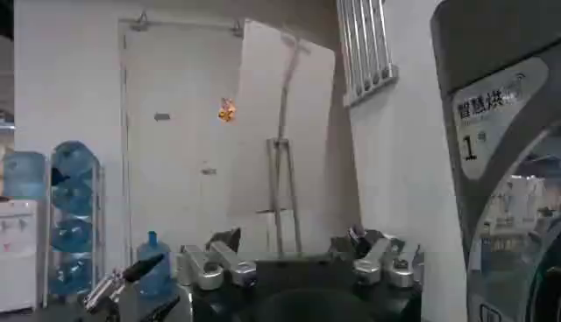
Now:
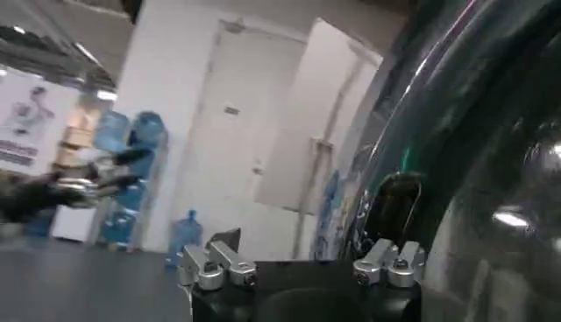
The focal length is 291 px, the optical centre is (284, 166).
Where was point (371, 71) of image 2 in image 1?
[308, 60]
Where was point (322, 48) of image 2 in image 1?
[258, 50]
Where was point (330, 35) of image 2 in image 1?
[262, 35]
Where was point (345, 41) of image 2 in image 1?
[279, 38]
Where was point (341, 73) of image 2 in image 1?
[281, 71]
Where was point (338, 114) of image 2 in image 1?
[288, 110]
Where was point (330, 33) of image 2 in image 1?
[262, 33]
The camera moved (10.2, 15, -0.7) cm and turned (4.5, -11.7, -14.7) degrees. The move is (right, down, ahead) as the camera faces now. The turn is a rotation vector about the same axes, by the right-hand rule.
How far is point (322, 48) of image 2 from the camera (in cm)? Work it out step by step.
In image 1: (258, 50)
Lens distortion: small
Corrected for the turn = (258, 50) rotated by (-4.5, 11.7, 14.7) degrees = (344, 79)
Disparity in y = 79 - 48 = 31 px
Pixels from centre = 79 - 166 = -87 px
Depth = (focal length * move down - pixels from centre * move ahead) / disparity = (291 * 15 - (-87) * (-0.7)) / 31 = (4365 - 60.9) / 31 = 4304.1 / 31 = 138.8 cm
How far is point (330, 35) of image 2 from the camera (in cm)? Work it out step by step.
In image 1: (262, 35)
Lens distortion: small
Corrected for the turn = (262, 35) rotated by (-4.5, 11.7, 14.7) degrees = (352, 66)
Disparity in y = 66 - 35 = 31 px
Pixels from centre = 66 - 166 = -100 px
Depth = (focal length * move down - pixels from centre * move ahead) / disparity = (291 * 15 - (-100) * (-0.7)) / 31 = (4365 - 70) / 31 = 4295 / 31 = 138.5 cm
